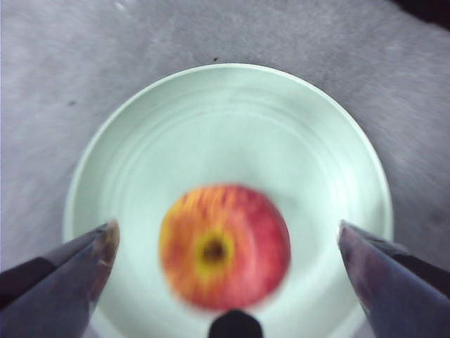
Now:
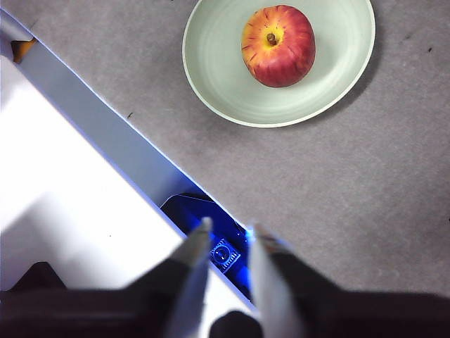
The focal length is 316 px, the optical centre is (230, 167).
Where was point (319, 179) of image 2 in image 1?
out of view
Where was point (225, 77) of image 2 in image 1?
[146, 248]
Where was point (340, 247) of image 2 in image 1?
out of view
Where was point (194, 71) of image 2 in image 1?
hidden
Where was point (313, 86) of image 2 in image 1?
[287, 289]
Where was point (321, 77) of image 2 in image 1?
[299, 274]
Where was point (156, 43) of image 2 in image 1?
[44, 173]
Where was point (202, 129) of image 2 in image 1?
out of view
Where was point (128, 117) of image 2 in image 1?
out of view
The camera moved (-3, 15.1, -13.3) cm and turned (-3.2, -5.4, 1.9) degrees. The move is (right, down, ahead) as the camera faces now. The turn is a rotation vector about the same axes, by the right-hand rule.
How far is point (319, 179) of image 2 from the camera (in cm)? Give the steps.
In image 1: out of view, so can't triangulate
Depth ≈ 31.6 cm
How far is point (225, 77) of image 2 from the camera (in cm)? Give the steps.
In image 1: (146, 248)
Lens distortion: small
With the camera's turn undone = (146, 248) rotated by (3.2, 5.4, -1.9) degrees = (180, 230)
Parallax in y = 230 - 77 = 153 px
Pixels from centre = 230 - 167 = 63 px
Depth = (focal length * move down - pixels from centre * move ahead) / parallax = (316 * 15.1 - 63 * (-13.3)) / 153 = (4771.6 - (-837.9)) / 153 = 5609.5 / 153 = 36.7 cm
